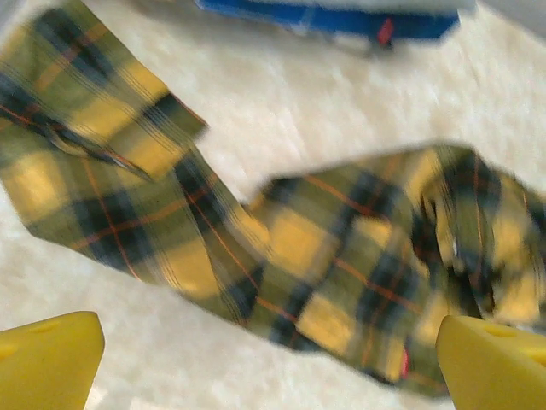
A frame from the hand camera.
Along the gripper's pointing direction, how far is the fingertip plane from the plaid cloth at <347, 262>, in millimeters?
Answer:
206 millimeters more.
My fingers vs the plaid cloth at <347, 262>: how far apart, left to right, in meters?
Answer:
Best guess: 0.077 meters right.
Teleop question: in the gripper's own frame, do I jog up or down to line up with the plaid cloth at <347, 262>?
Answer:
Go down.
